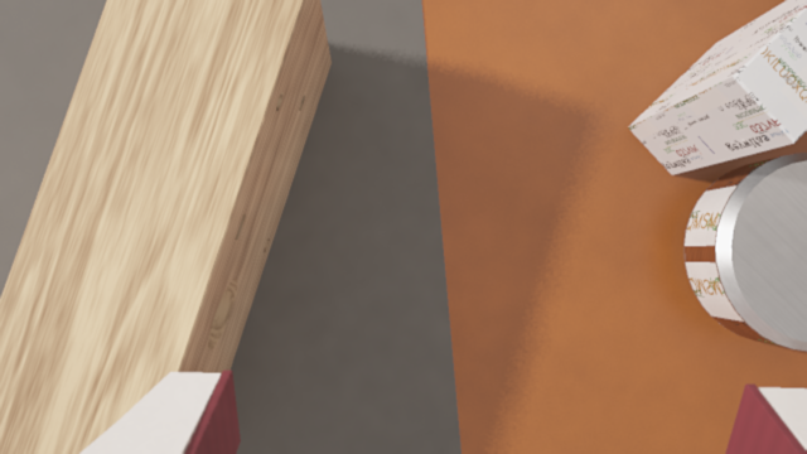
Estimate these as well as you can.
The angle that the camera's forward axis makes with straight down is 4°.
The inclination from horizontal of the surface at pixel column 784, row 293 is 0°.
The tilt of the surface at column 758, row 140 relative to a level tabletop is 90°.
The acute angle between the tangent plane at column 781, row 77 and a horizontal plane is 0°.
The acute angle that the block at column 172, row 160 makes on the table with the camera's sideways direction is 72°.
